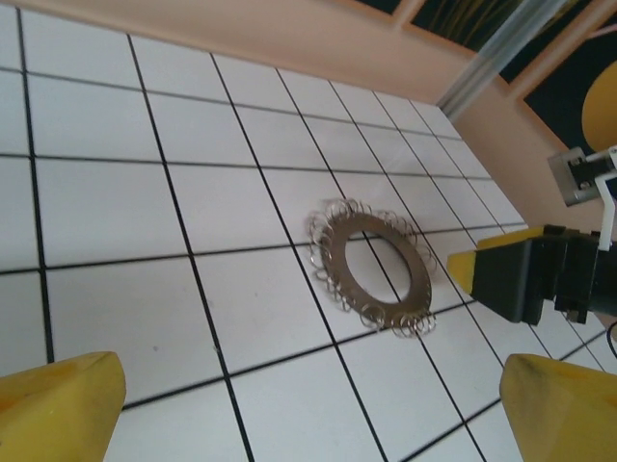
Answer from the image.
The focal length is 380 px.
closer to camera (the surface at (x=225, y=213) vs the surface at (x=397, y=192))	the surface at (x=225, y=213)
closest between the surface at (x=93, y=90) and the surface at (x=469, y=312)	the surface at (x=93, y=90)
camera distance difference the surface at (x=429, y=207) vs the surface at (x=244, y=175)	14.1 centimetres
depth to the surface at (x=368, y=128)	58.0 centimetres
